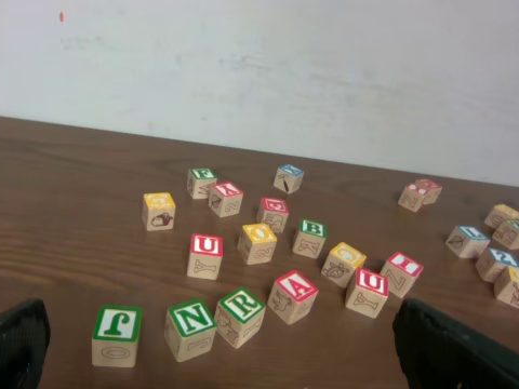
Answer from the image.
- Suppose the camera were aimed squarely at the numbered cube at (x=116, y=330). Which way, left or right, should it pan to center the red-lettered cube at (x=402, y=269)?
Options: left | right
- right
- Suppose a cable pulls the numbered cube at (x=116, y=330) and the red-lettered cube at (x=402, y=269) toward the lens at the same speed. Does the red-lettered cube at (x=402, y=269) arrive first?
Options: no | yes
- no
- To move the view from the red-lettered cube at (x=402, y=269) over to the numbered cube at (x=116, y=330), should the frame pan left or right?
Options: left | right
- left
